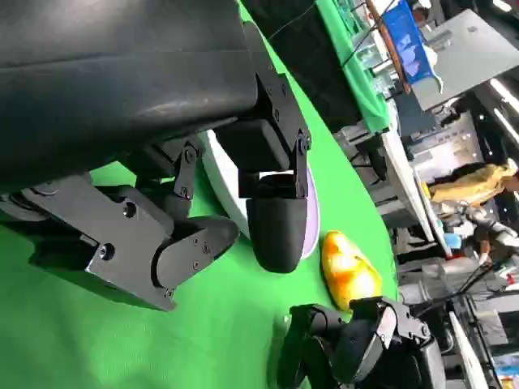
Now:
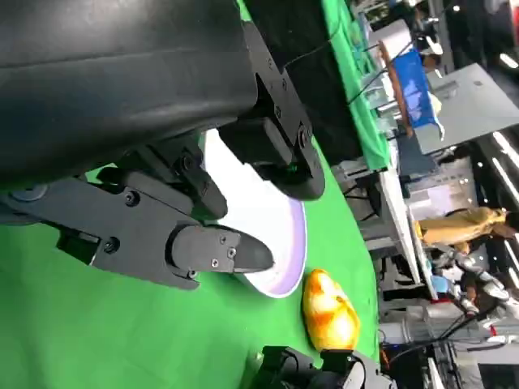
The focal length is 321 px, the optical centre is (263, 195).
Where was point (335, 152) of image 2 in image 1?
[334, 119]
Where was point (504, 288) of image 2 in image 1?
[517, 236]
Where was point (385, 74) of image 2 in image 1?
[375, 31]
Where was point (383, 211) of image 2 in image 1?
[389, 172]
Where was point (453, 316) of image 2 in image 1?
[469, 270]
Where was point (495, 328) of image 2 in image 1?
[513, 276]
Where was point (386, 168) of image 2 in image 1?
[387, 129]
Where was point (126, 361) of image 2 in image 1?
[155, 331]
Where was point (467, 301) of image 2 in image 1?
[482, 253]
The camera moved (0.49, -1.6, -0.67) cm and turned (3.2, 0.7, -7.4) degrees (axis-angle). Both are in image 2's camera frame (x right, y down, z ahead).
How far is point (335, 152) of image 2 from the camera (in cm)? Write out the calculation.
In image 1: (334, 119)
Lens distortion: small
With the camera's turn undone = (334, 119) rotated by (-3.2, -0.7, 7.4) degrees = (337, 147)
Parallax in y = 147 - 152 = -5 px, too small to triangulate
Depth by eye ≈ 105.3 cm
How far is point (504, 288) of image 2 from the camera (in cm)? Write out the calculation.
In image 1: (517, 236)
Lens distortion: small
With the camera's turn undone = (517, 236) rotated by (-3.2, -0.7, 7.4) degrees = (505, 286)
Parallax in y = 286 - 288 = -2 px, too small to triangulate
Depth by eye ≈ 196.6 cm
